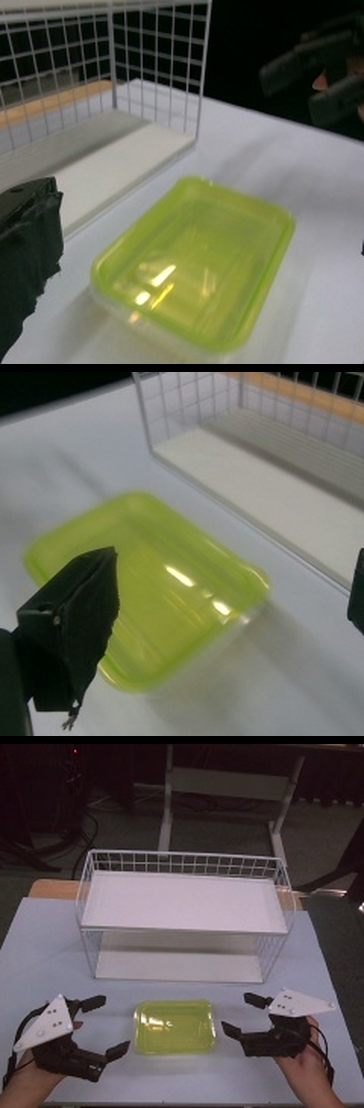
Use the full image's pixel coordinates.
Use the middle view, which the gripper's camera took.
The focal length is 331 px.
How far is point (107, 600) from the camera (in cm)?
8.8
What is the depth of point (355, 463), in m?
0.352
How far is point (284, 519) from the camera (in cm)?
29.8
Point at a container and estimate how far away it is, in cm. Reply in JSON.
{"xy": [146, 580], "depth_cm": 27.5}
